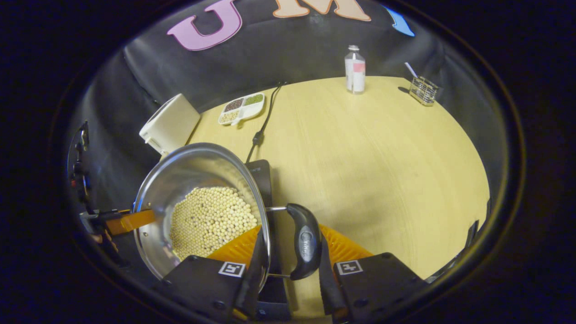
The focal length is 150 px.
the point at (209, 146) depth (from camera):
0.178 meters
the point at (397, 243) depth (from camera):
0.139 meters
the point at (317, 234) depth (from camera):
0.106 meters
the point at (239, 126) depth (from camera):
0.386 meters
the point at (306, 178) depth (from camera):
0.246 meters
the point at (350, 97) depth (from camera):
0.365 meters
